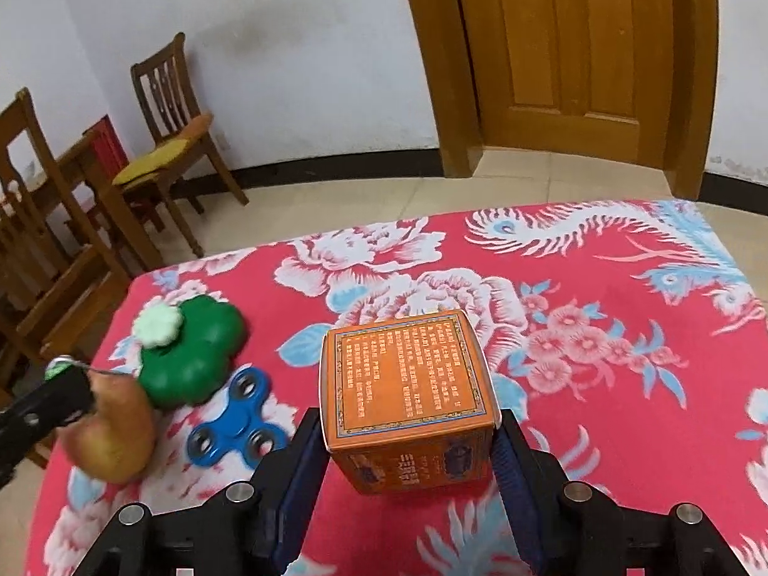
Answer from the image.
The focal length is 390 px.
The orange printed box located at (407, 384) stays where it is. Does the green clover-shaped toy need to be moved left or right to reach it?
right
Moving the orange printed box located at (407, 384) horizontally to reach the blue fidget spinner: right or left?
left
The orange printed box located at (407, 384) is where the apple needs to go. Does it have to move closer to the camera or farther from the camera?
closer
